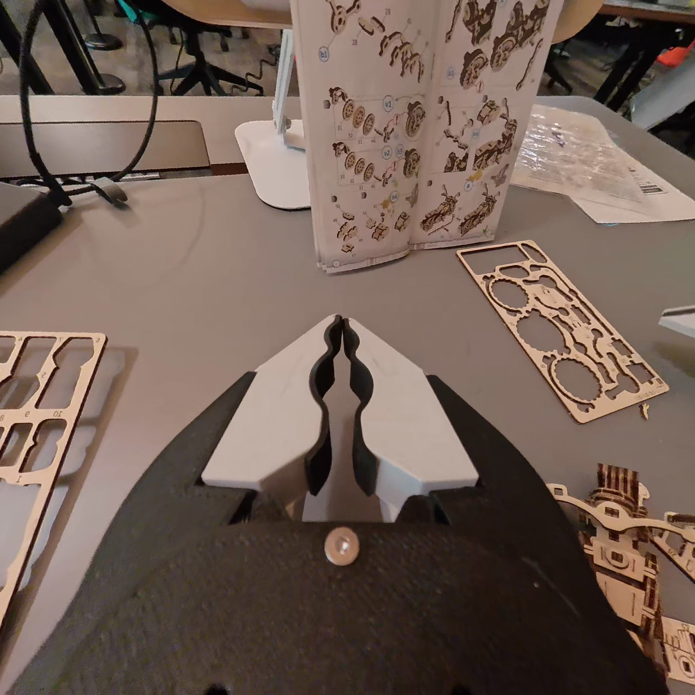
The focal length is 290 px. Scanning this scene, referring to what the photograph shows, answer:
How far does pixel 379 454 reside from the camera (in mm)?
70

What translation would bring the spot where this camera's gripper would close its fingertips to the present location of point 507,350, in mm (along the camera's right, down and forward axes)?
(120, 16, 65)

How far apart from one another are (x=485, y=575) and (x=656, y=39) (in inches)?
121.18

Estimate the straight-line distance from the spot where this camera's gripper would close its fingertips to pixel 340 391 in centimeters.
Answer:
5.4

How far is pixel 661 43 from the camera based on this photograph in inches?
69.03

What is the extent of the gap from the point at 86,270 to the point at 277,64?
3082mm

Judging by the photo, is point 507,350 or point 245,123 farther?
point 245,123

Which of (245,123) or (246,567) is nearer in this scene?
(246,567)

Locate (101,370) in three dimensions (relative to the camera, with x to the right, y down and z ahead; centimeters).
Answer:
(-14.7, 1.3, 17.4)

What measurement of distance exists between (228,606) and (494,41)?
0.300 m

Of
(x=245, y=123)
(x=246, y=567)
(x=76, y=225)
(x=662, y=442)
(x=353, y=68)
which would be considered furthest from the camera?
(x=245, y=123)

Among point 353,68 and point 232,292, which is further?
point 232,292

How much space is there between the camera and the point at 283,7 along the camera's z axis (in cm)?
16.2

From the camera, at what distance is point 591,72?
298.6 centimetres

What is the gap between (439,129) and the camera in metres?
0.211

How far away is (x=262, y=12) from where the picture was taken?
0.165 metres

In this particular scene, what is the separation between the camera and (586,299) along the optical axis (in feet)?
0.831

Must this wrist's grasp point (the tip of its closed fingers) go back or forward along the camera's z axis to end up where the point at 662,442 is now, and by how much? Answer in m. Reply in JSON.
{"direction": "forward", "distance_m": 0.041}

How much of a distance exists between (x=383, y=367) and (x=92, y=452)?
6.32 inches

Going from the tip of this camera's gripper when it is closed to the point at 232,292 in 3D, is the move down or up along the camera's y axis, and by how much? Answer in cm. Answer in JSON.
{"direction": "up", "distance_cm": 2.6}

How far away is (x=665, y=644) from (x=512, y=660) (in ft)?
0.606

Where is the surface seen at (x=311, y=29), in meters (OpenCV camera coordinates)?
(-0.019, -0.167, 0.153)

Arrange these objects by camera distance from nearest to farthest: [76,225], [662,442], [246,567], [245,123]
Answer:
[246,567], [662,442], [76,225], [245,123]

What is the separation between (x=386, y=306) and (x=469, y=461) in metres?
0.168

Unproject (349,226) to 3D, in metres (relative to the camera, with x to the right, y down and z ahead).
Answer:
(0.001, -0.090, 0.217)

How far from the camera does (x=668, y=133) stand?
231.5cm

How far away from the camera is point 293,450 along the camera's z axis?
71 millimetres
